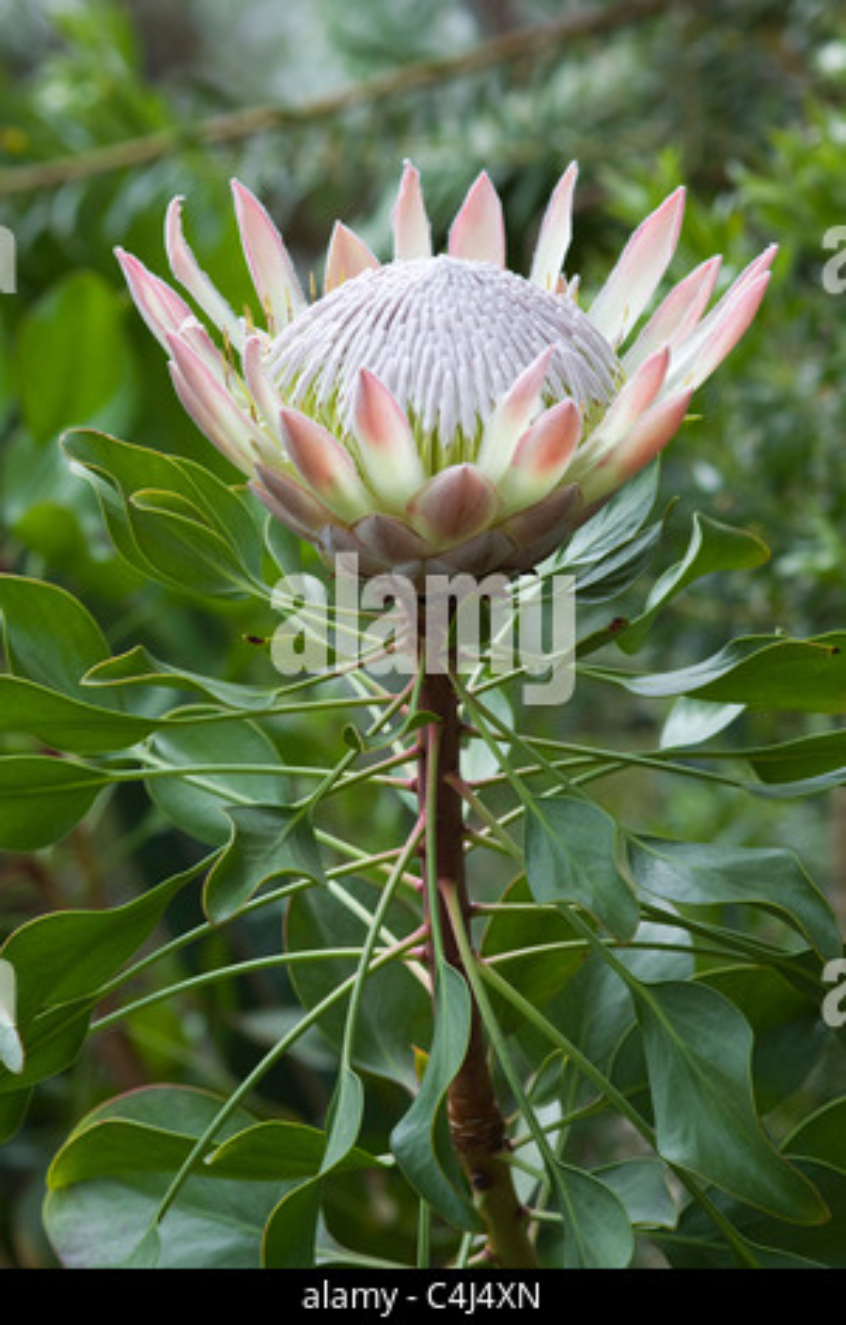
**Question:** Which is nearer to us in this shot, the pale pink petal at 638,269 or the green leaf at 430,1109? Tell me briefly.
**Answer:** The nearer one is the green leaf.

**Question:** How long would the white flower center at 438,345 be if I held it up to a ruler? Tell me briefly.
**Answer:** My estimate is 0.088 meters.

